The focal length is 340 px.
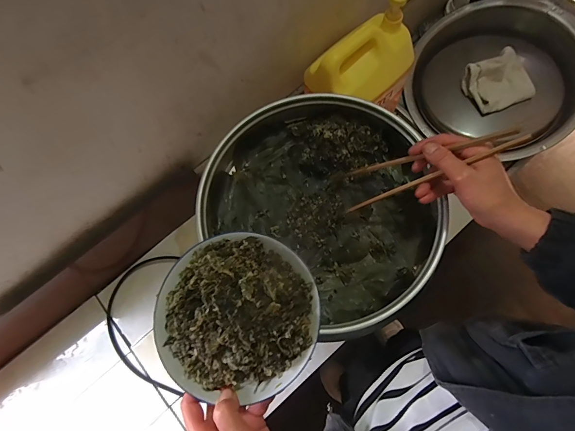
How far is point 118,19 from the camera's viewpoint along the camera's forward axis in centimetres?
38.2

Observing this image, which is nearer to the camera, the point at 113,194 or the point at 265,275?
the point at 265,275

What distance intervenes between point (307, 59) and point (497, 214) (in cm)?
47.5

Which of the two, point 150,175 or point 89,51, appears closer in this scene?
point 89,51

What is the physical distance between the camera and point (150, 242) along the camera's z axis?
30.60 inches

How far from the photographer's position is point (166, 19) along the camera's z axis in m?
0.412

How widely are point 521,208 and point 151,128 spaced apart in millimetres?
510

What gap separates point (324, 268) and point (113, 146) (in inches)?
14.37

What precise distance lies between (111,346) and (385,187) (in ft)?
2.071

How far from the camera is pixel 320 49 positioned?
66.0 centimetres

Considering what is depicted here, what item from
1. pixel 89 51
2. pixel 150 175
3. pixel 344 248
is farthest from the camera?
pixel 150 175

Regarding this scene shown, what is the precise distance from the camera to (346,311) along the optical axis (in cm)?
46.6

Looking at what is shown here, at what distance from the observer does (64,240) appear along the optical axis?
59.5cm

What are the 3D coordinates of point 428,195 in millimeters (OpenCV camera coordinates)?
(177, -25, 413)

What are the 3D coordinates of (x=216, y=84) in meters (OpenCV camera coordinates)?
(-0.114, -0.211, 0.547)

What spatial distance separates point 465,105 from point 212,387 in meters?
0.815

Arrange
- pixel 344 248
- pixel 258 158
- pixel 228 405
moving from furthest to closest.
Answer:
pixel 258 158 > pixel 344 248 > pixel 228 405

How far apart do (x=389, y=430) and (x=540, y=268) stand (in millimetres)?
239

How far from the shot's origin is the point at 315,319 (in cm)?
37.2

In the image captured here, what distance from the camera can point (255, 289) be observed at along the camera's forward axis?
0.357 meters

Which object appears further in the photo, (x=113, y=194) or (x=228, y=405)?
(x=113, y=194)

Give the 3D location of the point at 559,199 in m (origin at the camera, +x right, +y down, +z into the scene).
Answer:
(1.200, -0.072, 1.434)

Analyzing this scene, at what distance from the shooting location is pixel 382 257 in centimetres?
49.1
